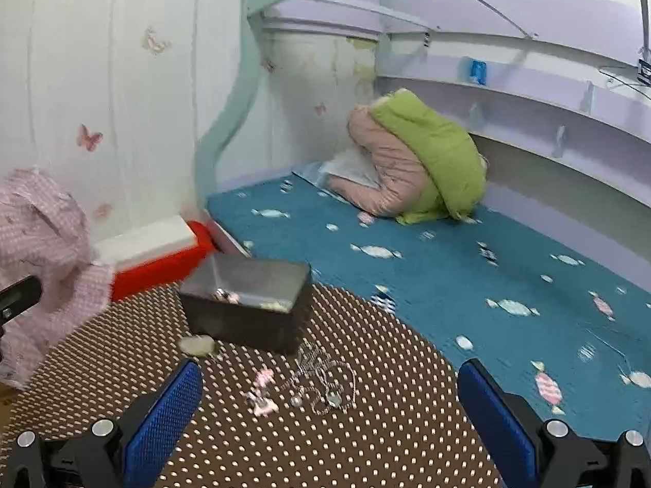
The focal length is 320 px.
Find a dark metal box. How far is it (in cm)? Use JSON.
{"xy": [247, 300], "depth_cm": 33.1}
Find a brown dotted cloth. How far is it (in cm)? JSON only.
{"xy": [304, 477], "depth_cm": 23.6}
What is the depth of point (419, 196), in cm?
124.0
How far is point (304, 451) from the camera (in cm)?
25.9
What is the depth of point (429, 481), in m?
0.228
